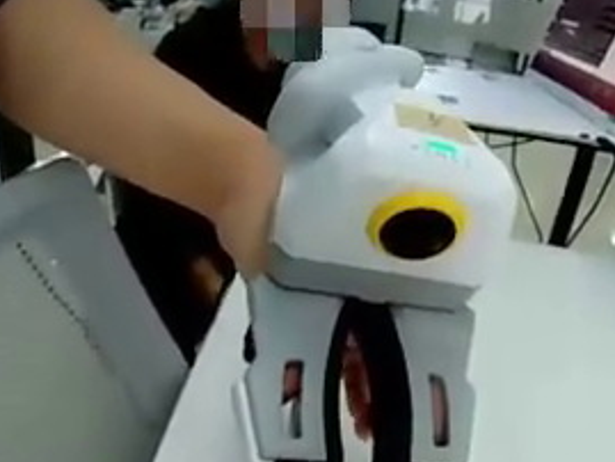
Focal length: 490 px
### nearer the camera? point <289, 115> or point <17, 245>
point <289, 115>

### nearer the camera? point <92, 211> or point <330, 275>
point <330, 275>

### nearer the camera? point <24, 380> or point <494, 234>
point <494, 234>

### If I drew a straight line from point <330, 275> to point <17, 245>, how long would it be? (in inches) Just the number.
7.4

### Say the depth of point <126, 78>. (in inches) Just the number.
9.1

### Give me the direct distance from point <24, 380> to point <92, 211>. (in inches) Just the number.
4.3

